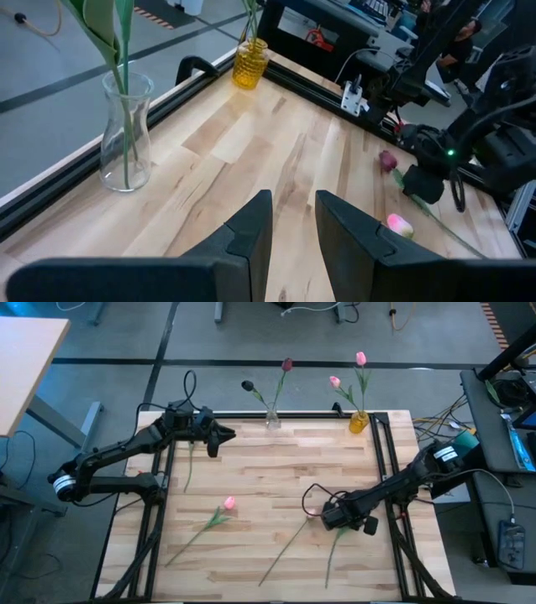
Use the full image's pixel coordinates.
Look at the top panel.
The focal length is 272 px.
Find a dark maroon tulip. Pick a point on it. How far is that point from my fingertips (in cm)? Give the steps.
Where the fingertips would meet: pixel (295, 201), depth ≈ 11.0 cm
Dark maroon tulip: pixel (387, 159), depth ≈ 59.0 cm
Forward = object depth − fingertip depth = 59.0 − 11.0 = 48.0 cm
Right of the fingertips ≈ 24.4 cm
Down from the fingertips ≈ -0.5 cm
Straight-line distance = √(forward² + right² + down²) = √(48.0² + 24.4² + (-0.5)²) = 53.8 cm
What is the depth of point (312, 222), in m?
0.409
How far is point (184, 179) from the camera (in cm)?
38.1
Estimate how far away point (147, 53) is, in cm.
214.7
